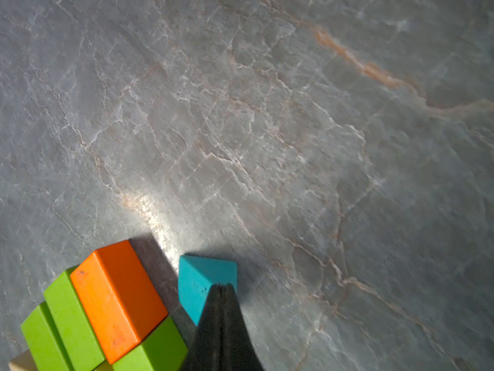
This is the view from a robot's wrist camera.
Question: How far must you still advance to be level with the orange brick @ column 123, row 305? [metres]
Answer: Around 0.018 m to go.

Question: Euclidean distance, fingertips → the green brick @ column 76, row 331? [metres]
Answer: roughly 0.110 m

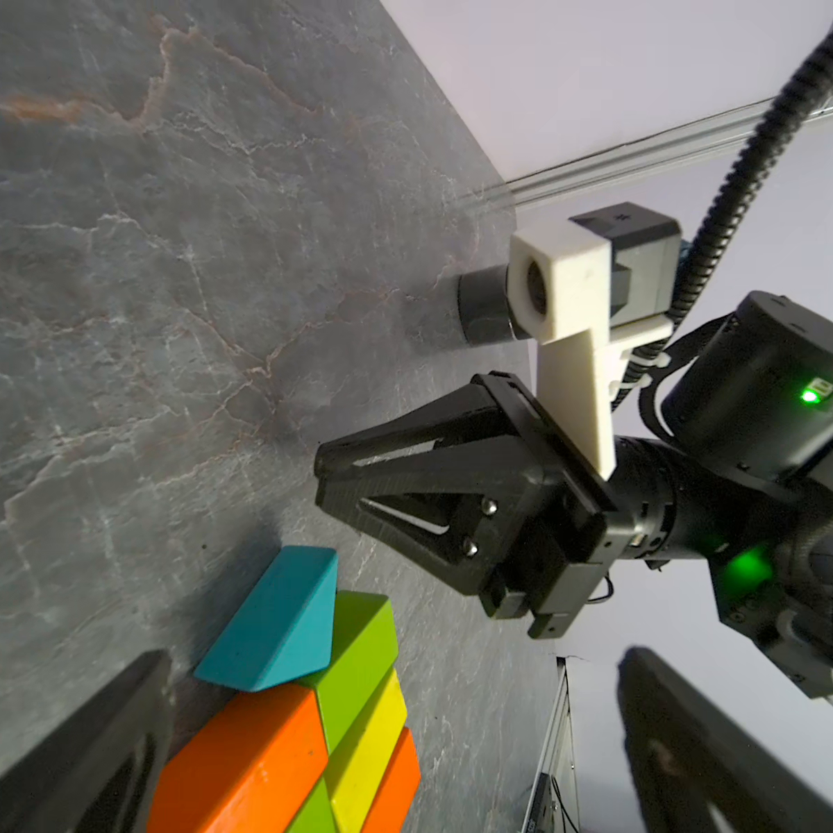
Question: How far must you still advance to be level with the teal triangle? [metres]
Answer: Around 0.048 m to go.

